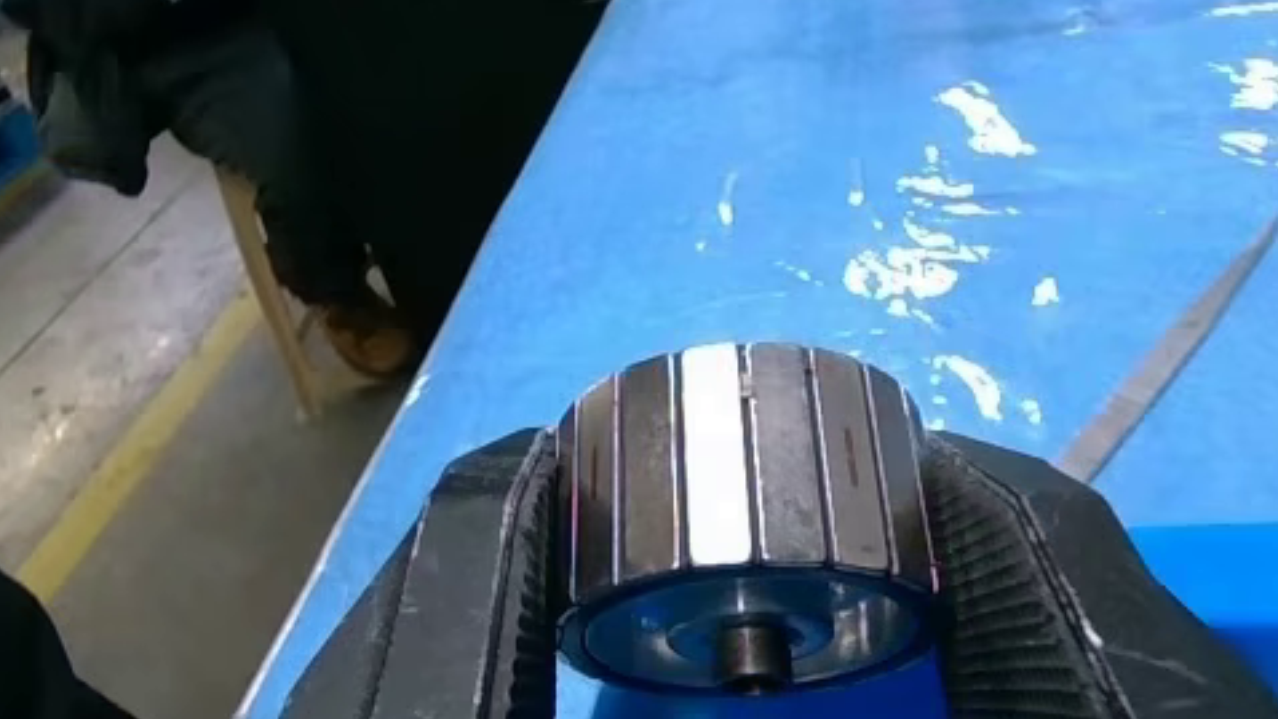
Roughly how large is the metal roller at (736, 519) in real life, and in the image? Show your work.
Physical size ≈ 3.1 cm
Endpoints: (562, 519), (926, 519)
Size in the image = 926 − 562 = 364 px
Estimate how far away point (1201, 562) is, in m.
0.108
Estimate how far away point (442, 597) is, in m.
0.073
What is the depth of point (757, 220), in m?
0.277
